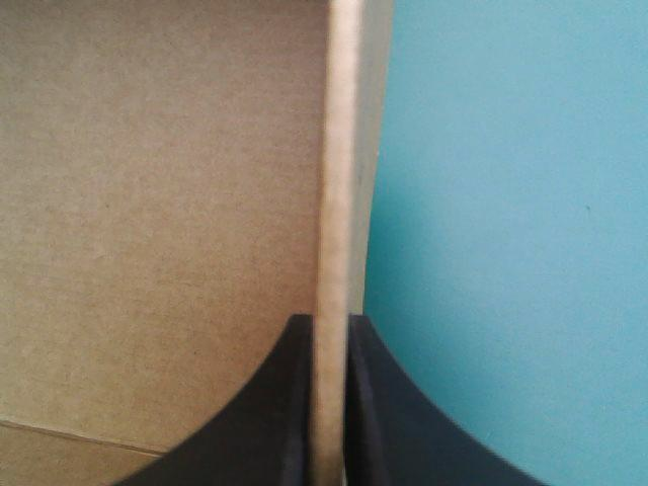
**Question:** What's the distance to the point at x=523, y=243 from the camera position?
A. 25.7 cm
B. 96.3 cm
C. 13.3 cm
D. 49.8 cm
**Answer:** A.

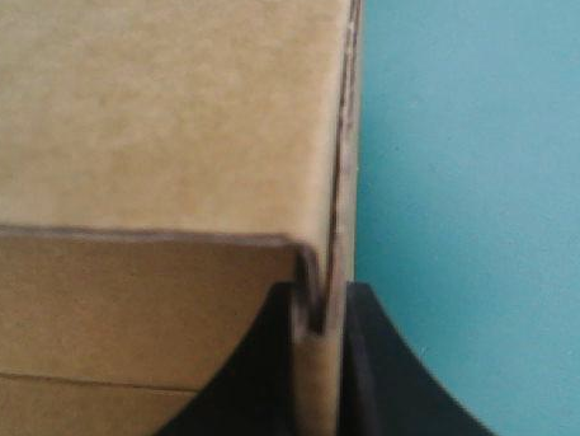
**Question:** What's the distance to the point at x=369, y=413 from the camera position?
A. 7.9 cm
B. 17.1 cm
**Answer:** A.

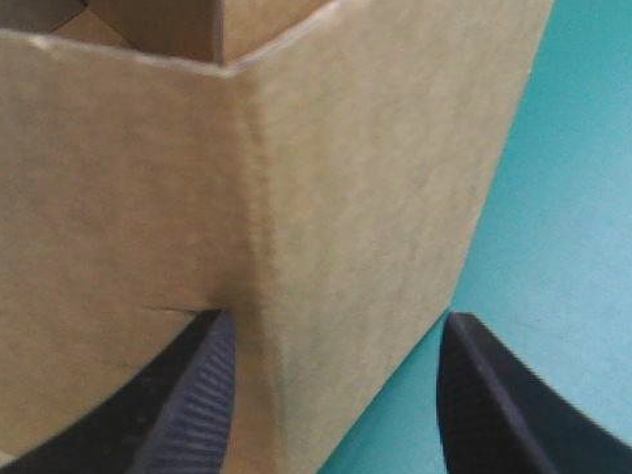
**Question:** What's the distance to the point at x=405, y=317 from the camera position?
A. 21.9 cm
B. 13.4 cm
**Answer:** A.

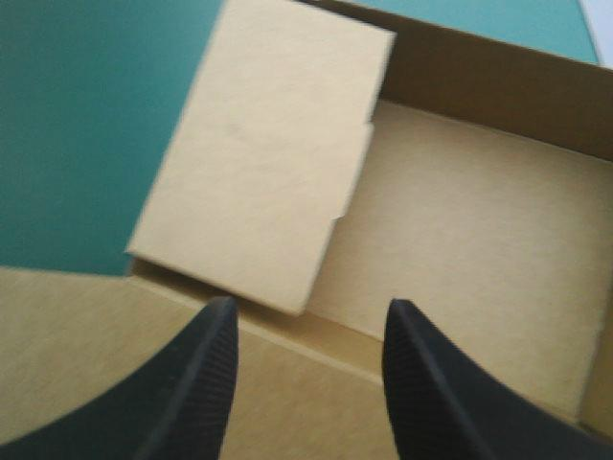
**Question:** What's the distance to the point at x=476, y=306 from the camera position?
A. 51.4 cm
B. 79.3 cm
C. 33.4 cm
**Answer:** C.

